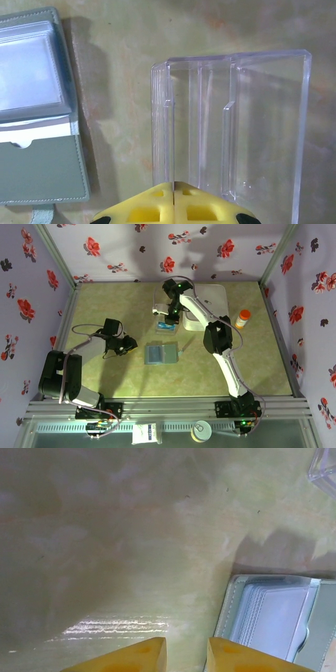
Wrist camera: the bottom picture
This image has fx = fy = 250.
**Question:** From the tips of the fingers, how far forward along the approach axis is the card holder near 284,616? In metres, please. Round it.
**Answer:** Roughly 0.06 metres.

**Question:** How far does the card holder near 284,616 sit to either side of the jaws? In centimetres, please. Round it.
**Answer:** I'd say 7 centimetres right.

